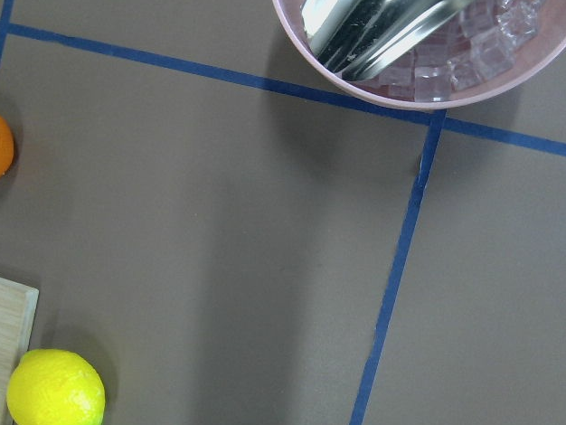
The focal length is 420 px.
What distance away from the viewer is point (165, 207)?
1.228 feet

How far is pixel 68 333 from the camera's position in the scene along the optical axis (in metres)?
0.39

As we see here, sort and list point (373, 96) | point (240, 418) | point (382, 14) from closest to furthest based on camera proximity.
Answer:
point (373, 96) < point (382, 14) < point (240, 418)

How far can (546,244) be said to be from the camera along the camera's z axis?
0.33 metres

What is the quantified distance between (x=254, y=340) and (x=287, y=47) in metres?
0.26

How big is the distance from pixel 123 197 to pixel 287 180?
0.15 m

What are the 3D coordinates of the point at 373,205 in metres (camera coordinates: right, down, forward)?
(0.076, -0.006, 0.349)

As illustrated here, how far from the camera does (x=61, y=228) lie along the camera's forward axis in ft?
1.27

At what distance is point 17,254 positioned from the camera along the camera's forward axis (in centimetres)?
39.5

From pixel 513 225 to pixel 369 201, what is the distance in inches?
4.55

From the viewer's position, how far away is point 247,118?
0.36 m

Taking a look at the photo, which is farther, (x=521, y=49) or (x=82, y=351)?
(x=82, y=351)

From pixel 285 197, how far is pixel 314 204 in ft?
0.08

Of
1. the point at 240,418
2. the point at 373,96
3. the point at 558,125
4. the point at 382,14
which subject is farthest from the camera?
the point at 240,418

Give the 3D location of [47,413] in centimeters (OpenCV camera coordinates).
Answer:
(-18.6, 15.9, 33.1)

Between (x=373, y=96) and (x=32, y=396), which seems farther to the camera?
(x=32, y=396)

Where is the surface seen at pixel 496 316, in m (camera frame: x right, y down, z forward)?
(0.174, 0.085, 0.338)

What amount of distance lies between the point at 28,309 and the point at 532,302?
17.25 inches

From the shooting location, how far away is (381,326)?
0.35 metres

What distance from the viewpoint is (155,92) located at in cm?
37.3

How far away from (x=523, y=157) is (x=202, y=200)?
0.879 feet

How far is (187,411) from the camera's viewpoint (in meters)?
0.38

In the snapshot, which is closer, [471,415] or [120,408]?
[471,415]
